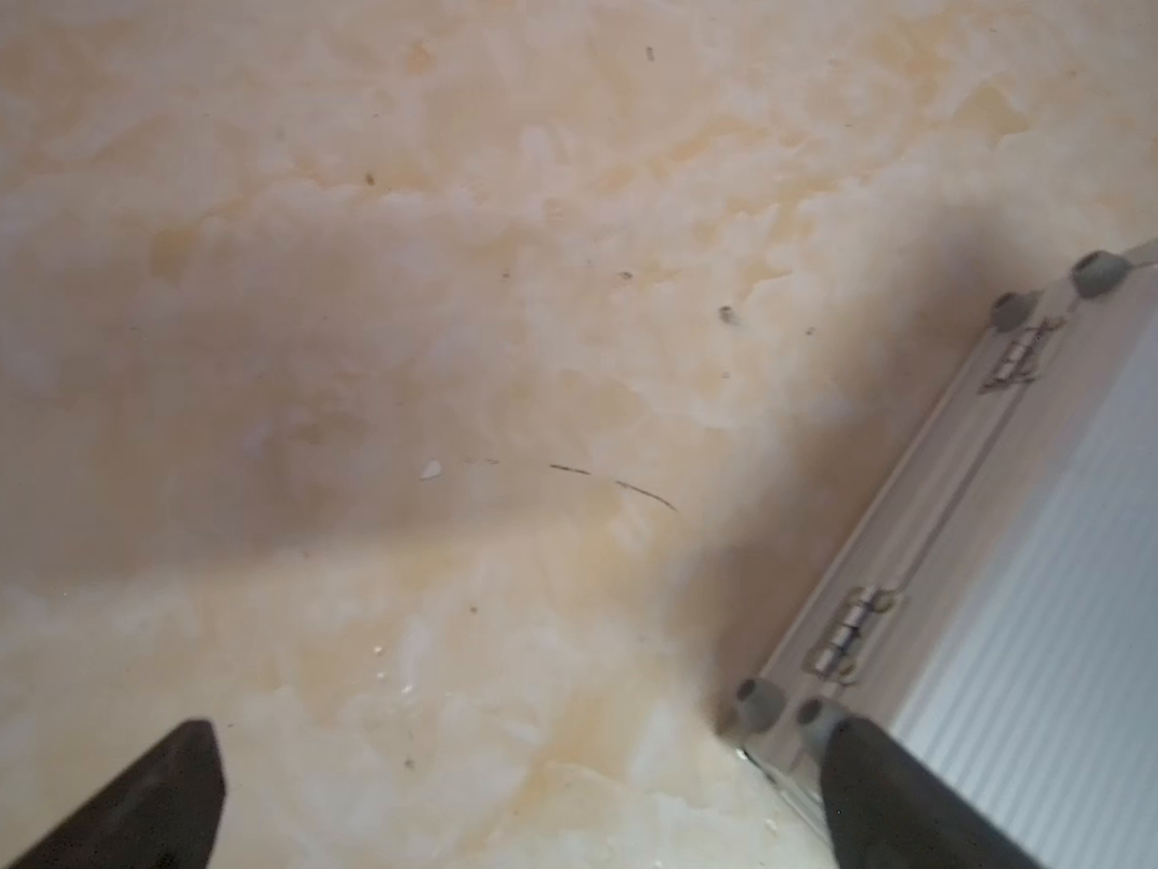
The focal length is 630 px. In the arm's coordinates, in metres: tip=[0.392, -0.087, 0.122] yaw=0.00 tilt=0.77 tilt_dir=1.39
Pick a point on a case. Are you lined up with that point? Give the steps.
Case: pixel (1102, 607)
Going straight down, the gripper lands at: (455, 671)
Offset right in the image ≈ 0.177 m
Offset up in the image ≈ 0.018 m
Image right, in the arm's axes = (cos(yaw), sin(yaw)) = (cos(0.00), sin(0.00)) = (1.000, 0.000)
Image up, in the arm's axes = (-sin(yaw), cos(yaw)) = (0.000, 1.000)
Move = offset right × image right + offset up × image up = 0.177 × (1.000, 0.000) + 0.018 × (0.000, 1.000) = (0.177, 0.018) m
Target = tip + move = (0.392, -0.087) + (0.177, 0.018) = (0.569, -0.069) m
Length of the move = √(0.177² + 0.018²) = 0.178 m
Lined up (within 0.02 m)? 0.178 ≥ 0.02, so no
